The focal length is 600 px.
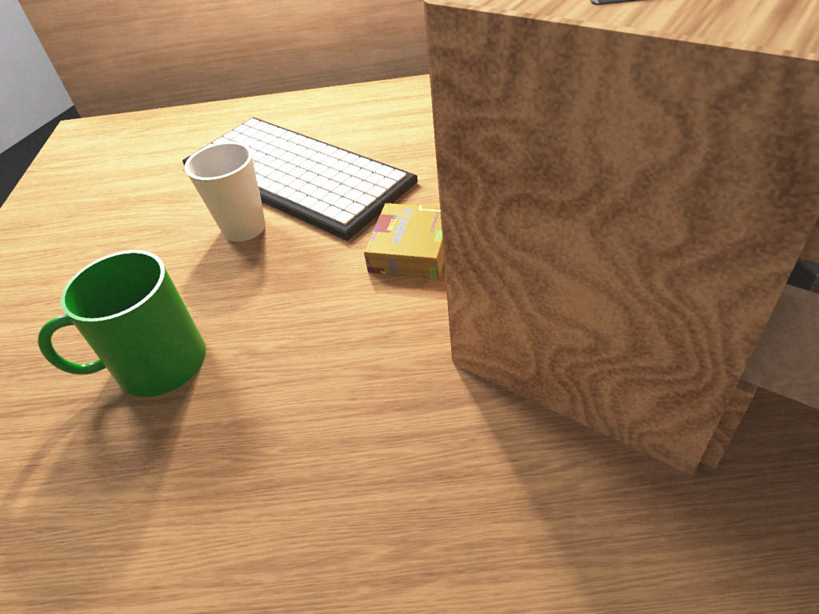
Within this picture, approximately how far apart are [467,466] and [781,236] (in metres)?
0.273

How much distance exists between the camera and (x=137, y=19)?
931mm

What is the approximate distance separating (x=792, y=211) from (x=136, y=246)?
65.7 cm

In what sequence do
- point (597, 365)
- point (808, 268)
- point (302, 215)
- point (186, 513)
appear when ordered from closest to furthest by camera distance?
point (808, 268) < point (597, 365) < point (186, 513) < point (302, 215)

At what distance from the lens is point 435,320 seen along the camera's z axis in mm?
575

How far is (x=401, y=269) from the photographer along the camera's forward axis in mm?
616

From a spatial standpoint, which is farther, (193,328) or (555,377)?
(193,328)

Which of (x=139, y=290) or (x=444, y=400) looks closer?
(x=444, y=400)

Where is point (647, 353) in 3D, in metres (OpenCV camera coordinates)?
(0.154, 0.030, 0.388)

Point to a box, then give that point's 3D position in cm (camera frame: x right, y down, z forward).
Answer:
(406, 242), at (-0.3, -6.6, 61.5)

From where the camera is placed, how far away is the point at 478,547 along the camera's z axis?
421mm

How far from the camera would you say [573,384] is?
0.455m

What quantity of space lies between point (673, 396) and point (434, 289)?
26.5cm

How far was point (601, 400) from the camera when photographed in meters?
0.447

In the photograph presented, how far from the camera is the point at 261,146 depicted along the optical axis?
0.802 meters

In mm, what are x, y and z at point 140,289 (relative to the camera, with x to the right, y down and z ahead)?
(-251, -16, 560)

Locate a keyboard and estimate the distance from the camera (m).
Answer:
(317,177), 0.736 m

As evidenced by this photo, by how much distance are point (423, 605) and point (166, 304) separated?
0.312m

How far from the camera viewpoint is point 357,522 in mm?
443
